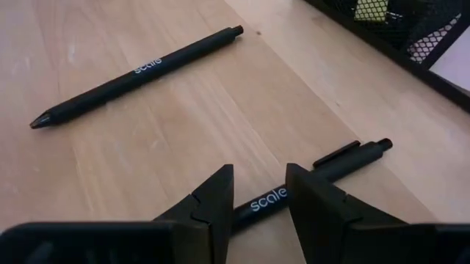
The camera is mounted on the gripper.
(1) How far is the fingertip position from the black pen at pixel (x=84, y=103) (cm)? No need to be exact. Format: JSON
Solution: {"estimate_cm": 11}
